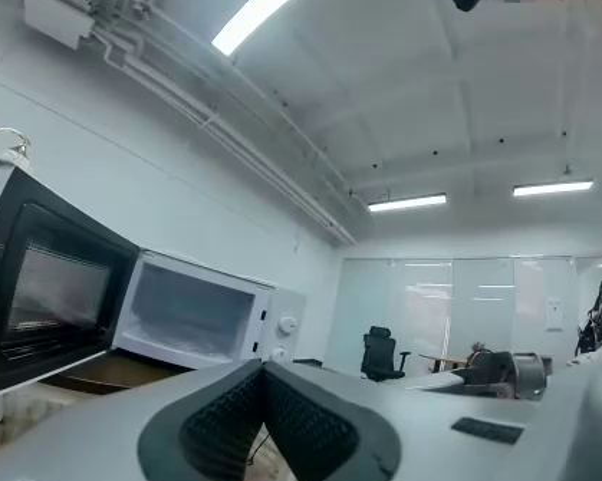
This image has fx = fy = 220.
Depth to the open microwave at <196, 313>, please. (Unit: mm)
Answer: around 663 millimetres
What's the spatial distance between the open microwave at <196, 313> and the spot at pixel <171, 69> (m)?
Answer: around 2.78 metres
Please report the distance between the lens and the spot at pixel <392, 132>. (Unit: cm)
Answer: around 310 centimetres
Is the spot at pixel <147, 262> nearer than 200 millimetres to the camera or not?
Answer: no
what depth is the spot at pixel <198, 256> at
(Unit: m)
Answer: around 2.48 metres
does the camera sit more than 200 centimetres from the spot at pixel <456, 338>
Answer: yes
